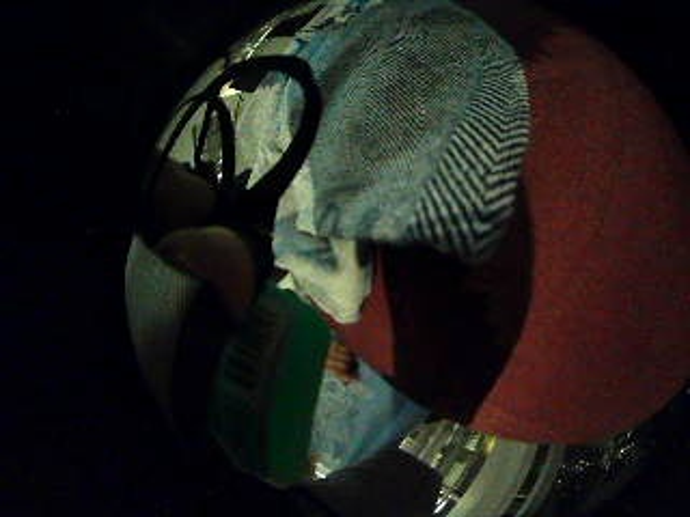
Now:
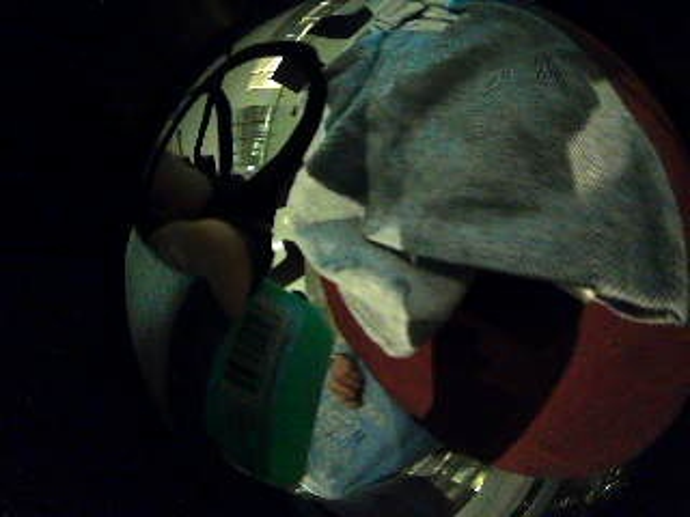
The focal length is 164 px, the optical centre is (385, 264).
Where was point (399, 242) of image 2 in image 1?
[313, 228]
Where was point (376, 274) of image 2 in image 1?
[305, 255]
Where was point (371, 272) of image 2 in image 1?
[302, 254]
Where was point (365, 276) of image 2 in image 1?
[299, 258]
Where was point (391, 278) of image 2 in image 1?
[313, 256]
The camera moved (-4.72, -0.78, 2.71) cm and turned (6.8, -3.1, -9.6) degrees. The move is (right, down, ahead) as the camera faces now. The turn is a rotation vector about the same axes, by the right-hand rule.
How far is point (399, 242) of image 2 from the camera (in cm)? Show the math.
Same point in image 1: (313, 228)
Lens distortion: small
Without the rotation = (313, 228) rotated by (-6.8, 3.1, 9.6) degrees = (330, 238)
Shift in x = 330 - 399 = -69 px
Pixels from centre = 330 - 385 = -55 px
Depth = (focal length × move right - pixels from centre × move ahead) / shift = (164 × (-4.72) - (-55) × 2.71) / (-69) = (-774.08 - (-149.05)) / (-69) = -625.03 / (-69) = 9.1 cm
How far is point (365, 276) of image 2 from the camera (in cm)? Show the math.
Same point in image 1: (299, 258)
Lens distortion: too large to triangulate
Depth by eye ≈ 9.2 cm
